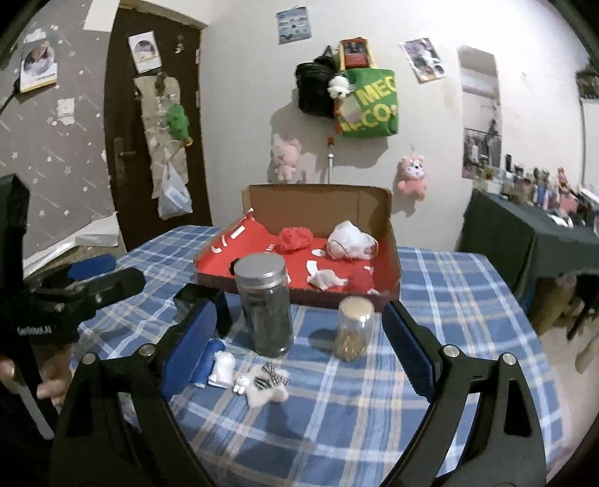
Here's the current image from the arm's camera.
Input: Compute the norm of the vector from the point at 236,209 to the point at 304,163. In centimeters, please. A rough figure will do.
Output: 63 centimeters
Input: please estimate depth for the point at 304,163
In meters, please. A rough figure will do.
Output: 1.39 meters
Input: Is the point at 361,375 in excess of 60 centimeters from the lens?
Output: No
